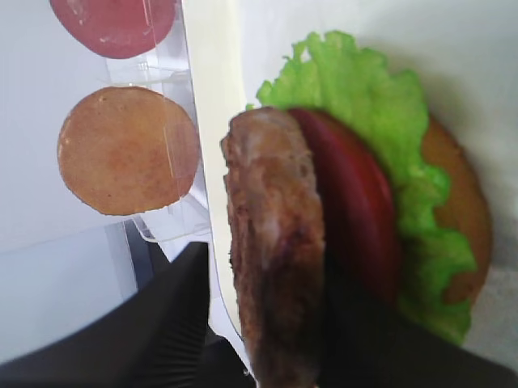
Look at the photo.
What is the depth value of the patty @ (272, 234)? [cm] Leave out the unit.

9.1

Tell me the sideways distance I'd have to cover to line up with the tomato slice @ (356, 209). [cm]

2.5 right

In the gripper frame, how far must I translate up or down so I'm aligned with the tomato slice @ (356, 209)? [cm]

2.4 up

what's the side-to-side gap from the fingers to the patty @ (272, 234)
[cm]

0.3 right

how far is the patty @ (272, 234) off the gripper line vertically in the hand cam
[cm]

2.4 up

